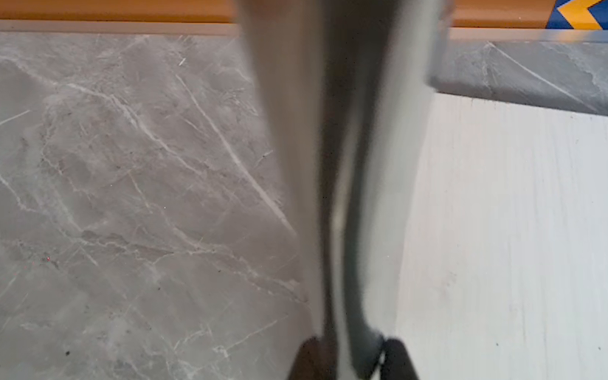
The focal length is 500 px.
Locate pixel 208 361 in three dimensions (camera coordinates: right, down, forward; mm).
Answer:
(-54, 89, 323)

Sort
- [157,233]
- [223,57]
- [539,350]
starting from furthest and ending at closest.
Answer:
[223,57] > [157,233] > [539,350]

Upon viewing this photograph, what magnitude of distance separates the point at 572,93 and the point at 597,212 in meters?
0.169

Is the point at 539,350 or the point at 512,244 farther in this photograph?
the point at 512,244

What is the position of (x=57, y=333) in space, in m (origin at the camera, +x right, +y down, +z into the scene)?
(-0.146, 0.075, 0.338)

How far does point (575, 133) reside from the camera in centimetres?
27.9

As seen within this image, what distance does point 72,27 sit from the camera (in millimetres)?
456

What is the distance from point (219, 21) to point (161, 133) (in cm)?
13.3

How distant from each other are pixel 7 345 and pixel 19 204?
9.0cm

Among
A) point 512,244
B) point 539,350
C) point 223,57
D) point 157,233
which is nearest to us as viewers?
point 539,350

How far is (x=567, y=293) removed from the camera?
0.785ft

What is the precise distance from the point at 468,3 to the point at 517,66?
0.076 m

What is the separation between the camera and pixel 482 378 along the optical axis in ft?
0.764

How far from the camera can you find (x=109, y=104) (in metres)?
0.414

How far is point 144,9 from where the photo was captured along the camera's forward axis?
473 millimetres

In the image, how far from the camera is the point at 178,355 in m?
0.326

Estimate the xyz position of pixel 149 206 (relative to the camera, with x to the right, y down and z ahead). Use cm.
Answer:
(-10.7, 0.7, 37.1)

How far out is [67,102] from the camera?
418mm

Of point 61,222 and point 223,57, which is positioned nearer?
point 61,222

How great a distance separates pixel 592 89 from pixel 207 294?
0.331 meters

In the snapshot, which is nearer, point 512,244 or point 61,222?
point 512,244

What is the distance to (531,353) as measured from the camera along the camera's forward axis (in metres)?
0.232

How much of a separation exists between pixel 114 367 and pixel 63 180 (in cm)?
13.5
